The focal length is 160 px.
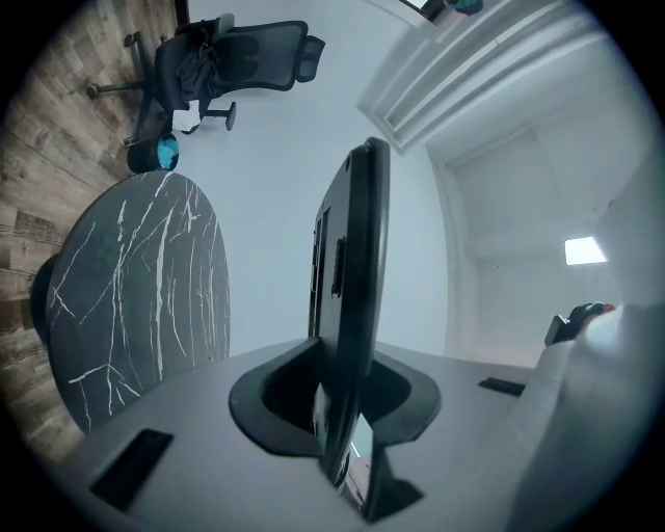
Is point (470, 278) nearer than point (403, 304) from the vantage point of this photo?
No

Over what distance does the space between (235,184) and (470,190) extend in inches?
107.26

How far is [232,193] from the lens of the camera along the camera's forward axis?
782 millimetres

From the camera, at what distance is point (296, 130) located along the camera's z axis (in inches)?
36.90

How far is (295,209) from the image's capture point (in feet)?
2.983

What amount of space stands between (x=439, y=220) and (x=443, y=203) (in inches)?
20.36

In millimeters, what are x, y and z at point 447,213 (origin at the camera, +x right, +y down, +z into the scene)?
(1471, -620, 1673)

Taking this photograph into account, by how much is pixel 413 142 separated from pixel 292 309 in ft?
5.550

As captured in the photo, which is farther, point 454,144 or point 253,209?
point 454,144

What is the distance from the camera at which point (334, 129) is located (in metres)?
1.045

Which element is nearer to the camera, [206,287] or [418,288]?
[206,287]

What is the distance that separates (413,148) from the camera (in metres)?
1.168

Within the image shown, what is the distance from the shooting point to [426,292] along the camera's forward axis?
1.238 m

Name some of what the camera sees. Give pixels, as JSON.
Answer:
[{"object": "keyboard", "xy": [133, 470]}, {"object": "marble table", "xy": [136, 302]}]

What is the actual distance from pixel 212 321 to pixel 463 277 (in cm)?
251.7

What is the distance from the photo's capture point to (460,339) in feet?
5.483

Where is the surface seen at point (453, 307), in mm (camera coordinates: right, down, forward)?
(1534, 559, 1634)

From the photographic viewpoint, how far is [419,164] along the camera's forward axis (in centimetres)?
138.1
